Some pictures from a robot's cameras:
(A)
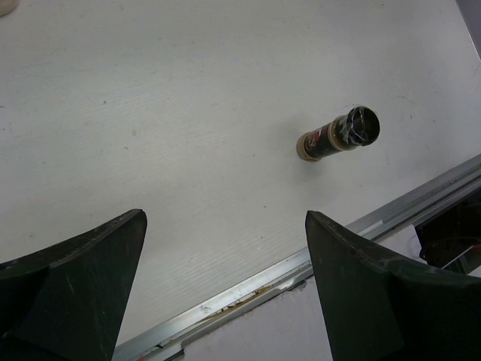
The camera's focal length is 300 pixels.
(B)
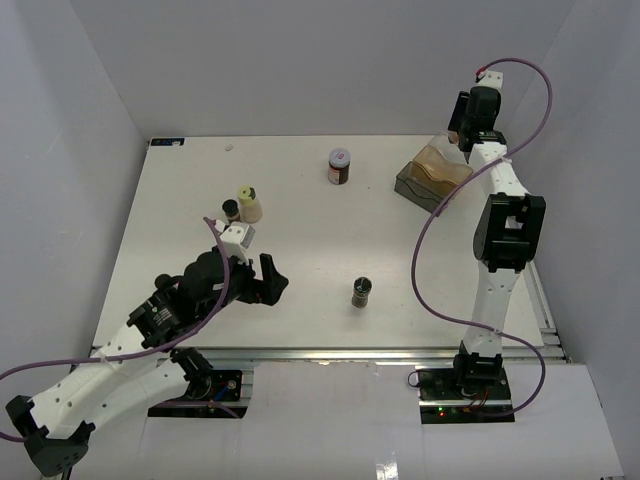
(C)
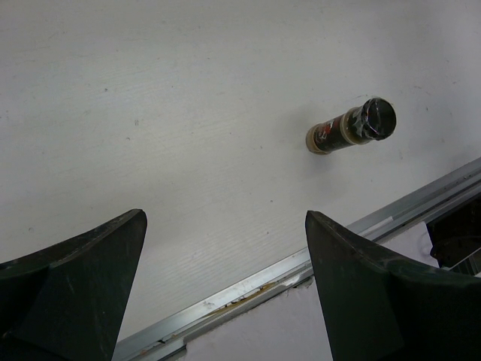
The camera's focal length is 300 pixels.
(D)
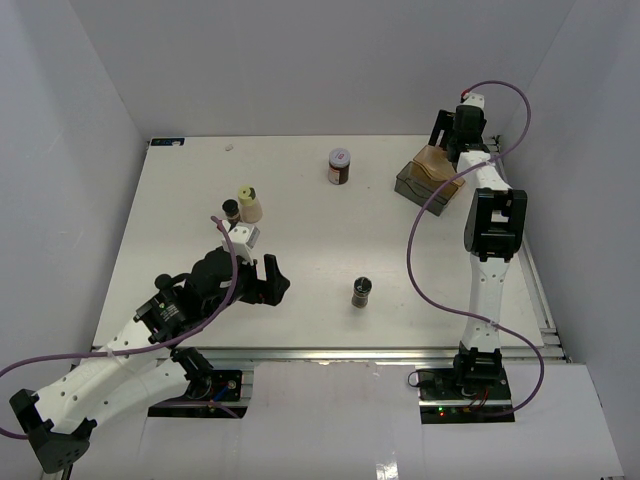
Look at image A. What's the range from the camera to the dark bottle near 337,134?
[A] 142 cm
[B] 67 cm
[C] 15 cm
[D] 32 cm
D

